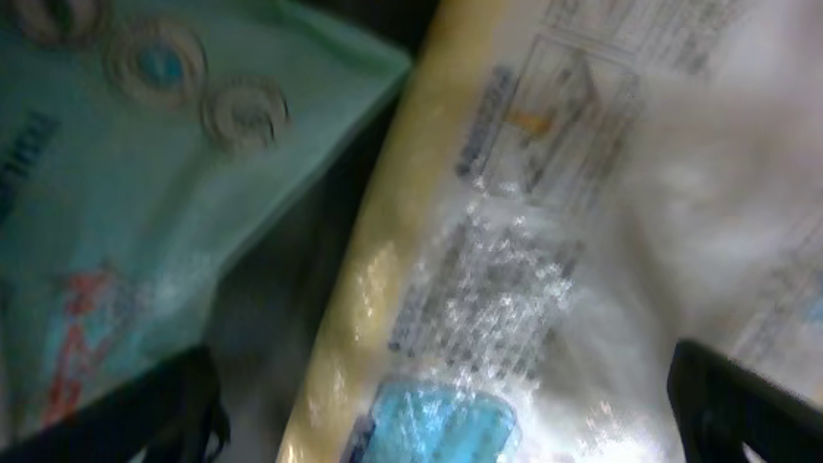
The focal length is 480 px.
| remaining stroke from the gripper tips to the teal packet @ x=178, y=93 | 0.6 inches. |
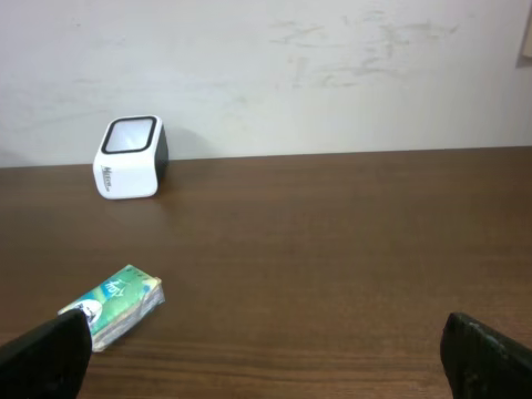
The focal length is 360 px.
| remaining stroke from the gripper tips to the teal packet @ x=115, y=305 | 6.6 inches. |
